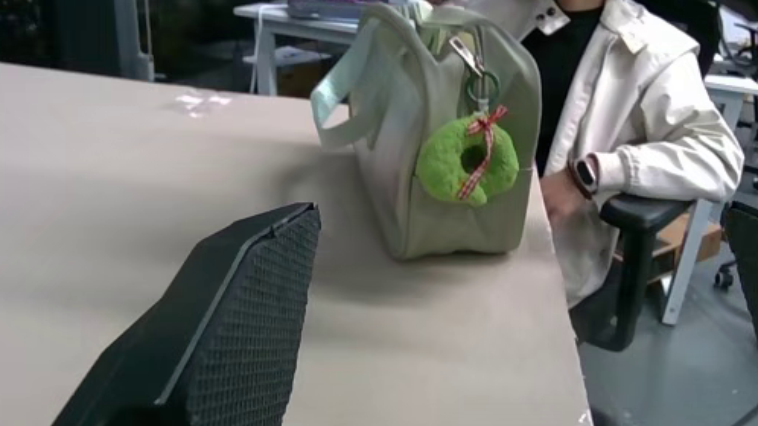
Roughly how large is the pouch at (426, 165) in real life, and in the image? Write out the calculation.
Physical span ~ 16.9 cm
Edges: (426, 3), (426, 254)
Apparent span = 254 - 3 = 251 px
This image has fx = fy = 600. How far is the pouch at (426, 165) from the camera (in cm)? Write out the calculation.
Distance from the camera = focal length * physical span / apparent span = 600 * 16.9 / 251 = 40.4 cm
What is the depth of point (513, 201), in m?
0.41
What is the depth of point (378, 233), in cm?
44.0
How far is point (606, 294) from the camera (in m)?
1.03
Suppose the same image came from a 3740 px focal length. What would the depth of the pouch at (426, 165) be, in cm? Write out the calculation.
Distance from the camera = focal length * physical span / apparent span = 3740 * 16.9 / 251 = 251.8 cm
